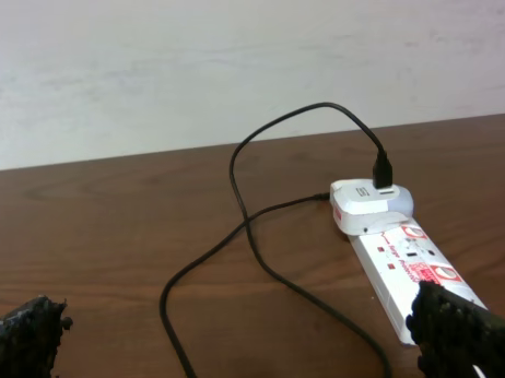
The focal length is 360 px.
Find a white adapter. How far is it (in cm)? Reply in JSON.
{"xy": [371, 209], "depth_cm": 31.9}
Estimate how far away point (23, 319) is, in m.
0.080
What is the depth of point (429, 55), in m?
0.537
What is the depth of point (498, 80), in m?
0.554
